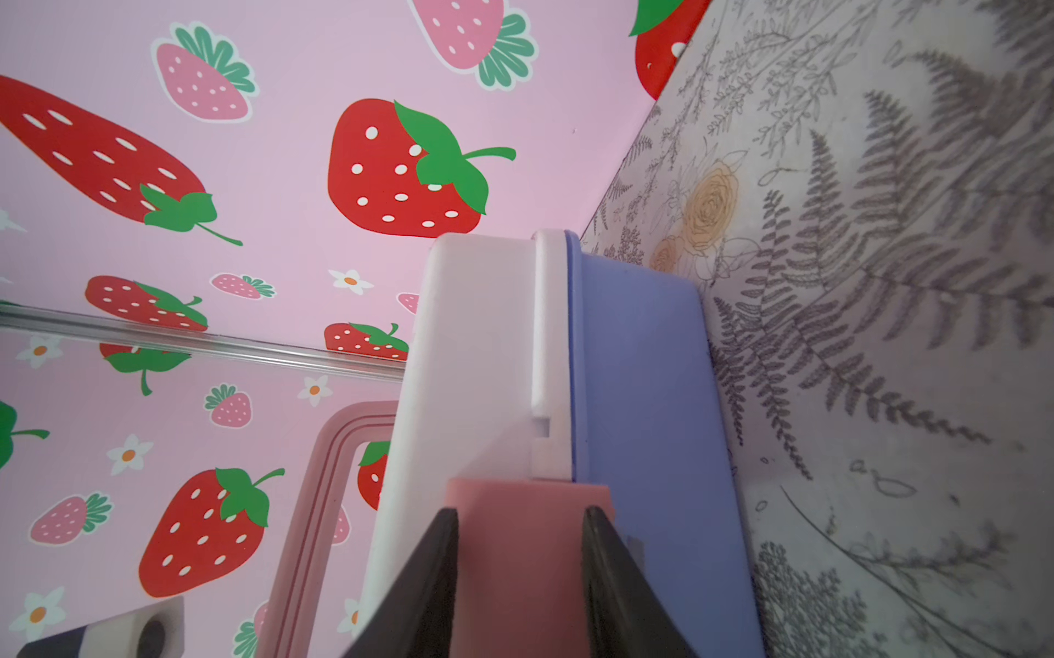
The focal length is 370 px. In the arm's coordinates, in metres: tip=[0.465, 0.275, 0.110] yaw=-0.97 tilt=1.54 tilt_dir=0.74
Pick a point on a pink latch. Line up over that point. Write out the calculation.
Pink latch: at (525, 500)
Spot straight below the gripper: (516, 530)
Error right in the image ≈ 0.002 m
Error up in the image ≈ 0.006 m
Image right, in the arm's axes = (cos(yaw), sin(yaw)) = (cos(-0.97), sin(-0.97)) = (0.565, -0.825)
Image up, in the arm's axes = (-sin(yaw), cos(yaw)) = (0.825, 0.565)
Move = error right · image right + error up · image up = 0.002 · (0.565, -0.825) + 0.006 · (0.825, 0.565) = (0.006, 0.002) m
New position = tip + move = (0.465, 0.275) + (0.006, 0.002) = (0.471, 0.277) m
Length of the move = √(0.006² + 0.002²) = 0.006 m
Lined up before moving (within 0.02 m)? 0.006 < 0.02, so yes
